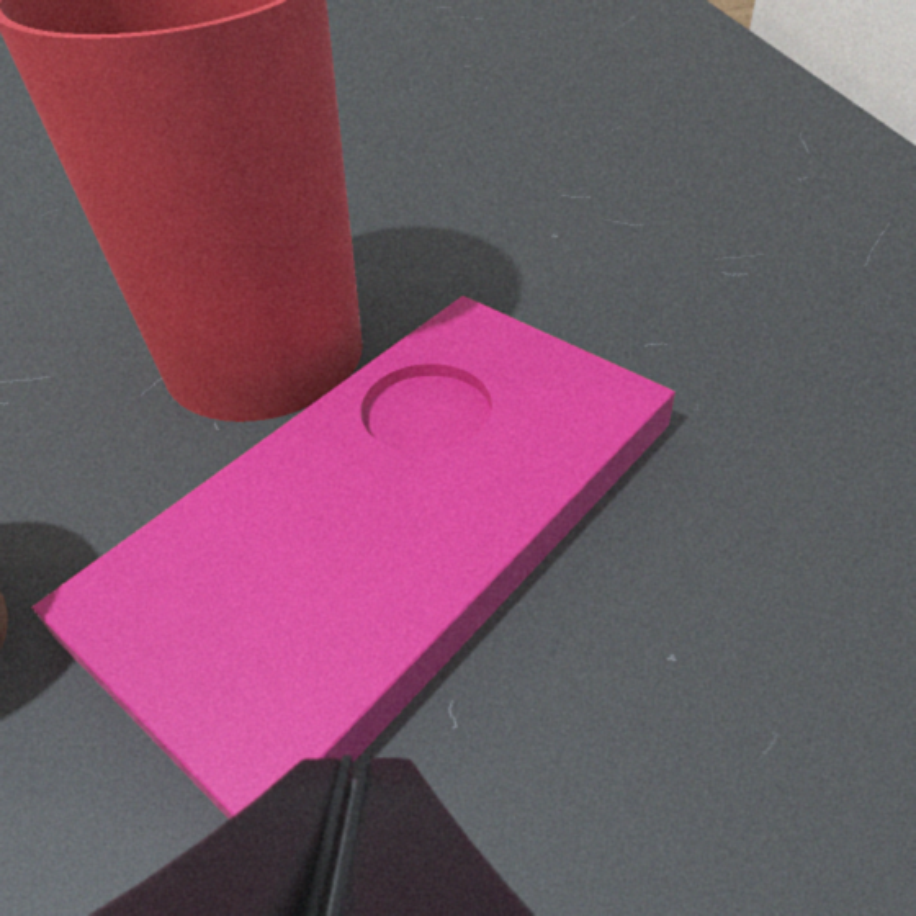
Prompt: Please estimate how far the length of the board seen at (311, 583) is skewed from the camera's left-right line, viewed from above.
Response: 50°

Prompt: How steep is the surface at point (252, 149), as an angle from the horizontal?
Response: 87°

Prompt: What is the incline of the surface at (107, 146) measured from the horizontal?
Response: 87°

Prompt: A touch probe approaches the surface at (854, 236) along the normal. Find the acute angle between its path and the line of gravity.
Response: 0°

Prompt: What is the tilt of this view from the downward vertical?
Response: 44°

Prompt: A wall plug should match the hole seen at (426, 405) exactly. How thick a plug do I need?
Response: 5 cm

